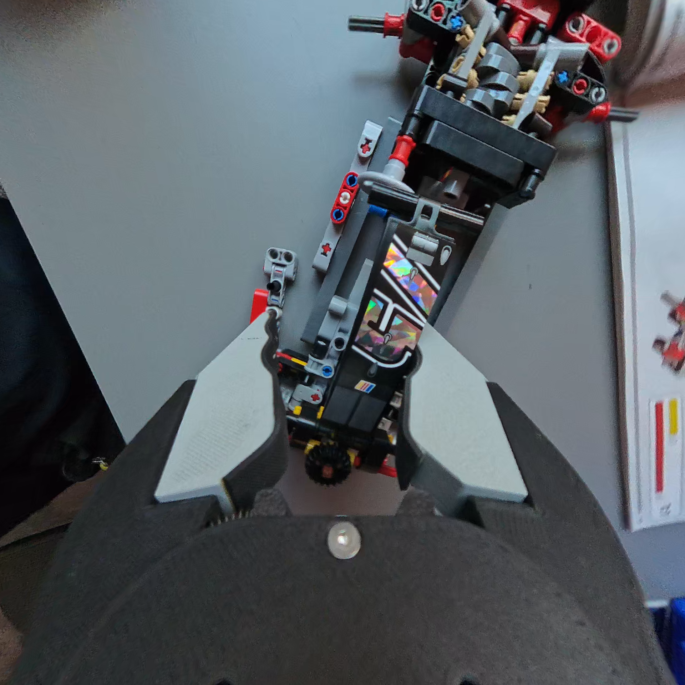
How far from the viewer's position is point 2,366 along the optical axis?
0.20 metres

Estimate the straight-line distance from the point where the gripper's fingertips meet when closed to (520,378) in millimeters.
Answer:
115

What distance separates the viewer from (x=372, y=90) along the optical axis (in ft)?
0.47

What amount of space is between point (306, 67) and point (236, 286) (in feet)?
0.38

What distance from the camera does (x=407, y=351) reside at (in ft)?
0.34

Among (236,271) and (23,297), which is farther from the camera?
(23,297)

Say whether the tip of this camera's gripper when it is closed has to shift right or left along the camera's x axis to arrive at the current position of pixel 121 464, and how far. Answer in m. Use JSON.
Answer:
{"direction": "left", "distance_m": 0.050}

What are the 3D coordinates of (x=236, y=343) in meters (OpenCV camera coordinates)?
(-0.040, 0.000, 0.109)

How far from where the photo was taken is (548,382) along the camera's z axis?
0.17 metres

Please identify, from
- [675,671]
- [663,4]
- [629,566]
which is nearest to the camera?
[629,566]

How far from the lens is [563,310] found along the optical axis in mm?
162

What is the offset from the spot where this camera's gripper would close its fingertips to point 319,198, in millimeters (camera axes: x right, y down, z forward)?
(-12, -64, 2)

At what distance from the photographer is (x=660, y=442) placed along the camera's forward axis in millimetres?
174

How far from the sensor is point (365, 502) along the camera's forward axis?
0.650 feet

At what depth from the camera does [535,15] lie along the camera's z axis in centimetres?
10.9

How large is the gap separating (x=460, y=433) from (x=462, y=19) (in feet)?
0.49

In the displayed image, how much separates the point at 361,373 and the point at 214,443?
5.8 cm

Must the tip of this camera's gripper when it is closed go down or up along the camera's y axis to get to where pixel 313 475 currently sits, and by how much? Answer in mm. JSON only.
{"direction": "down", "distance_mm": 76}

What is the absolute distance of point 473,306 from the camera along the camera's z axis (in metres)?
0.16

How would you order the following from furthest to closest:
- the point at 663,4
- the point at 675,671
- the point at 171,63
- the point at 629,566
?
1. the point at 675,671
2. the point at 171,63
3. the point at 663,4
4. the point at 629,566

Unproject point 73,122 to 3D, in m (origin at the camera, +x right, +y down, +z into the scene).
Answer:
(-0.142, -0.116, 0.151)

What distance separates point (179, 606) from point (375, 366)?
0.266ft

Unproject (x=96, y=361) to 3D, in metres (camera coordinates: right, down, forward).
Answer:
(-0.156, 0.012, 0.183)

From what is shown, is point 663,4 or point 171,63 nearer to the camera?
point 663,4

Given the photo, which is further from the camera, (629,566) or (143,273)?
(143,273)

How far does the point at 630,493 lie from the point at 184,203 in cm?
32.2

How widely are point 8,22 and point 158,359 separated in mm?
180
